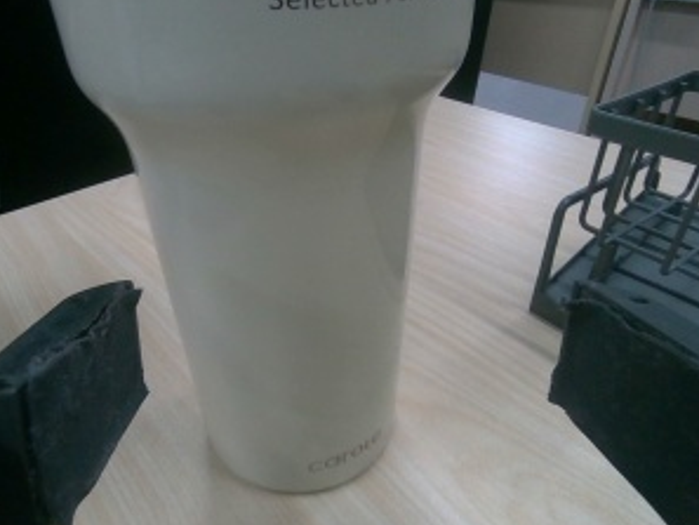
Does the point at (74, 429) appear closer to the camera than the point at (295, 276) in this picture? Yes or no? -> yes
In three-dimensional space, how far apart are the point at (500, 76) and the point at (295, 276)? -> 184.0 cm
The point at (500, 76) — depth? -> 178.1 cm
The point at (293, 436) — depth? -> 16.6 cm
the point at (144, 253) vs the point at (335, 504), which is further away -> the point at (144, 253)
